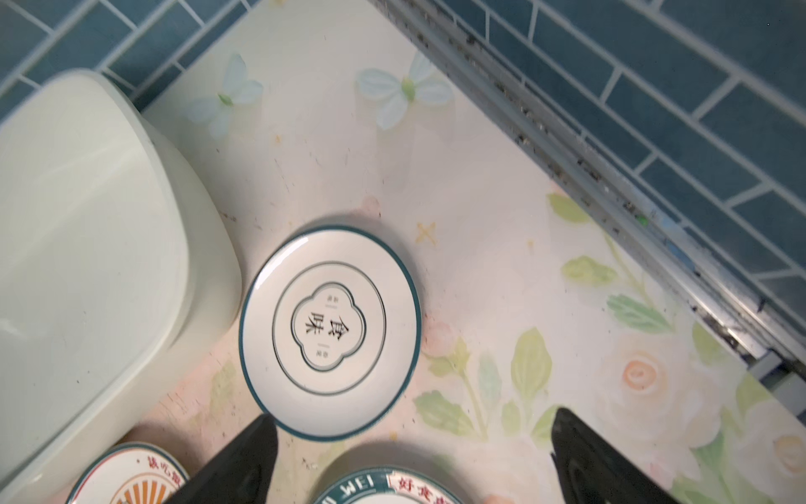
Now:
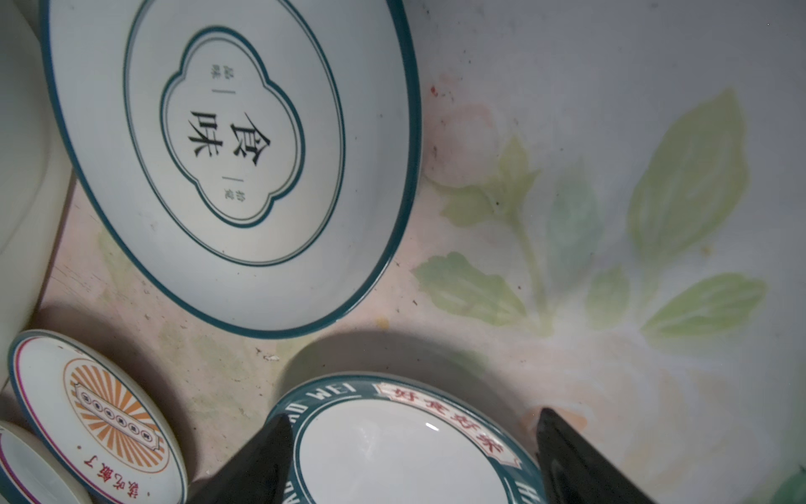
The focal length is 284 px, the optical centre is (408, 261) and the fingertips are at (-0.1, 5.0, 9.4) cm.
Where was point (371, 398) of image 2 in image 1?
[382, 492]
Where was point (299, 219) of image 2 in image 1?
[355, 368]
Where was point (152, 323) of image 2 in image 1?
[225, 439]
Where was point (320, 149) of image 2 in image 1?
[373, 335]
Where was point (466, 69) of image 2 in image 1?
[439, 309]
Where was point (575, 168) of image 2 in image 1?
[486, 352]
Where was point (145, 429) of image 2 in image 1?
out of view
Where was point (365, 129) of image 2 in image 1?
[396, 328]
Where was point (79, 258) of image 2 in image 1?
[192, 388]
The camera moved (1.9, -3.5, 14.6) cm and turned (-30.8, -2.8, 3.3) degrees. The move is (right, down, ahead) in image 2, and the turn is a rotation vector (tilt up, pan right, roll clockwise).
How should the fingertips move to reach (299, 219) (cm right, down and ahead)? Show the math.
In image 1: (355, 368)
Lens distortion: small
Without the rotation = (355, 368) rotated by (30.8, 2.8, -3.3) degrees = (373, 212)
Parallax in x = 373 - 299 = 74 px
Pixels from centre = 373 - 408 = -35 px
Depth = (focal length × move right - pixels from centre × move ahead) / parallax = (284 × 1.9 - (-35) × 14.6) / 74 = (539.6 - (-511)) / 74 = 1050.6 / 74 = 14.2 cm
Right of the camera = (x - centre x) × depth / focal length = (299 - 408) × 14.2 / 284 = -5.5 cm
Down from the camera = (y - centre y) × depth / focal length = (219 - 261) × 14.2 / 284 = -2.1 cm
From the fingertips = (right, down, depth) - fingertips = (-5.5, -2.1, 14.2) - (-0.1, 5.0, 9.4) = (-5.4, -7.1, 4.8) cm
Between the fingers? no
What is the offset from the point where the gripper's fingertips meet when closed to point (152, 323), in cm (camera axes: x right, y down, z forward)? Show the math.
In image 1: (225, 439)
Lens distortion: small
Without the rotation = (225, 439) rotated by (30.8, 2.8, -3.3) degrees = (275, 273)
Parallax in x = 275 - 152 = 123 px
Pixels from centre = 275 - 408 = -133 px
Depth = (focal length × move right - pixels from centre × move ahead) / parallax = (284 × 1.9 - (-133) × 14.6) / 123 = (539.6 - (-1941.8)) / 123 = 2481.4 / 123 = 20.2 cm
Right of the camera ≈ -18.3 cm
Down from the camera ≈ 4.1 cm
From the fingertips = (right, down, depth) - fingertips = (-18.3, 4.1, 20.2) - (-0.1, 5.0, 9.4) = (-18.2, -0.9, 10.8) cm
Between the fingers? no
